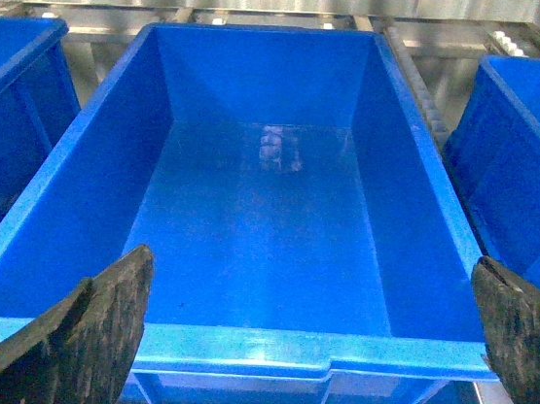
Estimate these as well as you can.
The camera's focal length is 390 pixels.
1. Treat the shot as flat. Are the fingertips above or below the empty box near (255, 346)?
above
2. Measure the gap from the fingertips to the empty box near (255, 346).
13.2 cm
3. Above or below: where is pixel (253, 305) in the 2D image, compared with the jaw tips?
below
